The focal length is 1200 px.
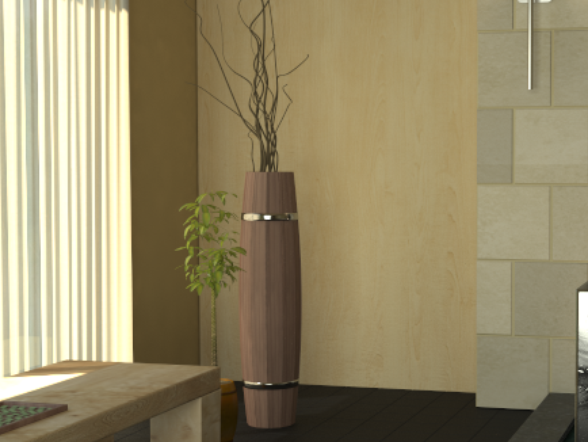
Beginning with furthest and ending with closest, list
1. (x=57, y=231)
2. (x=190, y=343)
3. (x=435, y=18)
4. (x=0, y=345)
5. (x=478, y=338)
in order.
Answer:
(x=190, y=343)
(x=435, y=18)
(x=478, y=338)
(x=57, y=231)
(x=0, y=345)

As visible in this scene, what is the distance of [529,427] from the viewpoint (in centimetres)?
415

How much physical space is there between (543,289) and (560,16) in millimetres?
1093

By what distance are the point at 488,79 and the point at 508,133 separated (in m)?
0.24

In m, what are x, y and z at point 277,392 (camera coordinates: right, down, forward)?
(-0.06, 0.65, 4.59)

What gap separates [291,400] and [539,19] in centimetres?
179

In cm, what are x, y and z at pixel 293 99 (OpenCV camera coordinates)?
(0, -55, 547)

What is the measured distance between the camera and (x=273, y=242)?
456 cm

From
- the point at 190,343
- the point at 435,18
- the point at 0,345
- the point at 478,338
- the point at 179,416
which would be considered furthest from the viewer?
the point at 190,343

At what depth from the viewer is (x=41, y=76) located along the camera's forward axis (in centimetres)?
440

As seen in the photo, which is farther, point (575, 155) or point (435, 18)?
point (435, 18)

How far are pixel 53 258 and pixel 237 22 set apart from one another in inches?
64.3

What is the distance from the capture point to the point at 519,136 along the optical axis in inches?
188

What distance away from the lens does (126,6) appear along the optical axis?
4.95m

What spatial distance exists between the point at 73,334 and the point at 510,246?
173 centimetres

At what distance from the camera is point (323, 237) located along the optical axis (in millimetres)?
5451

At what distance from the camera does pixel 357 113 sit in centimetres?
537

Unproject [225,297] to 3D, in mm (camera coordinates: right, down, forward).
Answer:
(-312, 355, 5636)

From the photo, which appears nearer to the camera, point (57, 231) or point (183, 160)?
point (57, 231)

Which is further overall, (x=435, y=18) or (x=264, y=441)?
(x=435, y=18)

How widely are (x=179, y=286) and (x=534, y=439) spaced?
2074mm

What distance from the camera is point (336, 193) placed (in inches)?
213

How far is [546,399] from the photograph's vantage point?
4.64m
